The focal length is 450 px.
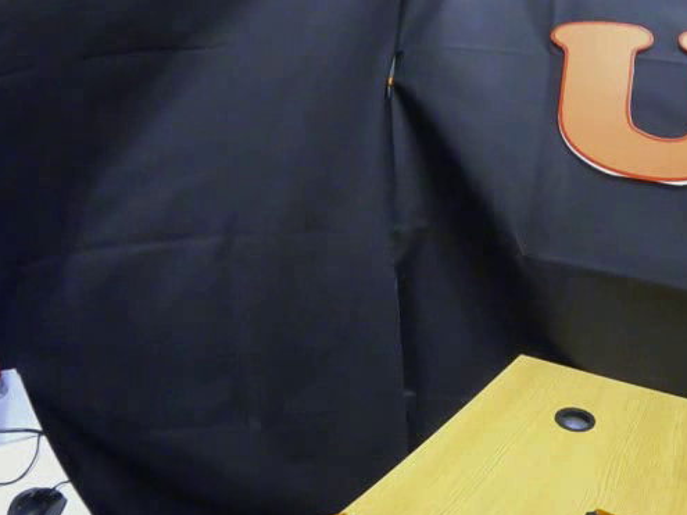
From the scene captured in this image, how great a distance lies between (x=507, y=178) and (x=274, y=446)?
0.67 metres

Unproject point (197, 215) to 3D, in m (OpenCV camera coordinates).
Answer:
(-0.238, -0.083, 0.694)

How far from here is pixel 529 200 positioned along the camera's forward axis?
0.62 metres

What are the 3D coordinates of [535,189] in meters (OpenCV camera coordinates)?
(0.278, -0.125, 0.620)

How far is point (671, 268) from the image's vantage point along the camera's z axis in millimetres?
487

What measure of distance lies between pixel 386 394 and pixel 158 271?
482 millimetres

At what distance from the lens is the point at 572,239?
0.58 meters

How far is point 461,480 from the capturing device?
0.36 metres

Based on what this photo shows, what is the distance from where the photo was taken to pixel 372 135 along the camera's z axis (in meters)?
0.73

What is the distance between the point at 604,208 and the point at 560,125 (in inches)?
6.50

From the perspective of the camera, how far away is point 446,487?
0.35 m

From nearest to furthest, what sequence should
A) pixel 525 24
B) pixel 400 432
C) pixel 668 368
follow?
pixel 668 368, pixel 525 24, pixel 400 432

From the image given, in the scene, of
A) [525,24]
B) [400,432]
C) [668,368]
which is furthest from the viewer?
[400,432]

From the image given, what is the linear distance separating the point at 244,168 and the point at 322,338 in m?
0.35

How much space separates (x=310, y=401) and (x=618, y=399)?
0.52m

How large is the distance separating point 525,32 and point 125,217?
72.6 centimetres

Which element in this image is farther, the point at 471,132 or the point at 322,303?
the point at 322,303

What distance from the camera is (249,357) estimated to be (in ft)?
2.42

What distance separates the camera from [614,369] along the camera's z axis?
55.6 centimetres

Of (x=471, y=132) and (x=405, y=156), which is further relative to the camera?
(x=405, y=156)

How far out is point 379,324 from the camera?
0.77 meters

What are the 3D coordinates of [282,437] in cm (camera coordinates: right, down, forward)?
(-13.1, 36.8, 76.6)
